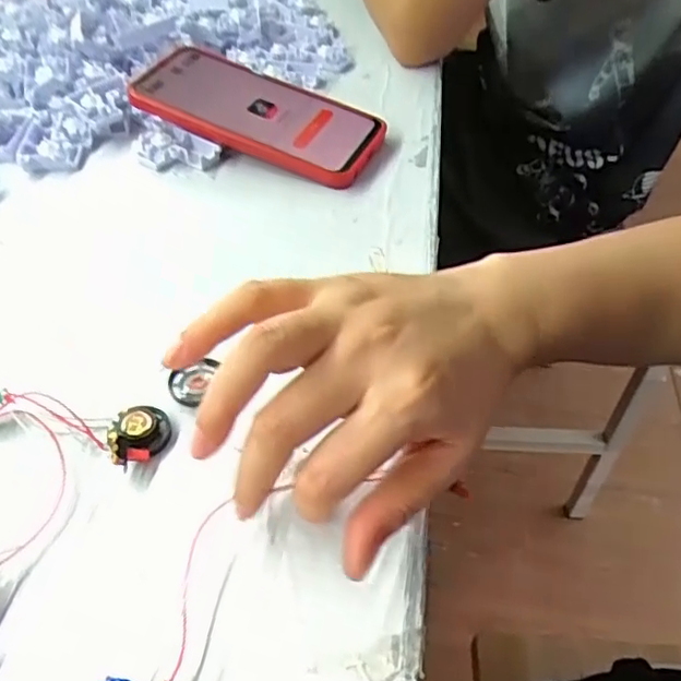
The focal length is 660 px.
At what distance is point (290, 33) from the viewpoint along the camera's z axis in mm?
560

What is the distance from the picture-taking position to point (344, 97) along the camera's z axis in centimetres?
51.9

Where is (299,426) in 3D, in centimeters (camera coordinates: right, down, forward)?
(-1.3, 2.8, 21.6)

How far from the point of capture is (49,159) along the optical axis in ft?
1.400

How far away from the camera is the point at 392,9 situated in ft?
2.449

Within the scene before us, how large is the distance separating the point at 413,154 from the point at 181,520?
0.968ft

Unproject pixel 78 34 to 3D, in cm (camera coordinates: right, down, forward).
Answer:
(-19.4, -22.6, 48.9)

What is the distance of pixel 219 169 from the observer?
1.408 feet

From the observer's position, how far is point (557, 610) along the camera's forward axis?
3.092ft

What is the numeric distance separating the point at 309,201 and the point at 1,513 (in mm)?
243

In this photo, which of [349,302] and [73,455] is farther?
[73,455]

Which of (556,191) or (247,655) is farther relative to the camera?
(556,191)

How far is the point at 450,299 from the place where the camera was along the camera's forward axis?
25.8 cm

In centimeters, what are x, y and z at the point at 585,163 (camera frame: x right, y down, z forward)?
(26.5, -19.2, 71.6)

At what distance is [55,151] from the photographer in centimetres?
42.9

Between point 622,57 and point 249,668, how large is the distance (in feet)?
2.132

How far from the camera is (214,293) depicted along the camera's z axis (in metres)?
0.435

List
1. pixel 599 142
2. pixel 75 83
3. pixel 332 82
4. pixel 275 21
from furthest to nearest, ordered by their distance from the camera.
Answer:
pixel 599 142 → pixel 275 21 → pixel 332 82 → pixel 75 83

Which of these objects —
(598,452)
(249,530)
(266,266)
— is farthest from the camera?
(598,452)

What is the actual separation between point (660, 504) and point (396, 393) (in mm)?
1041

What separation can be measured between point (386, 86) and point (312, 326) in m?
0.349

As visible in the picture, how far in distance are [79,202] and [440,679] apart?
0.834 m
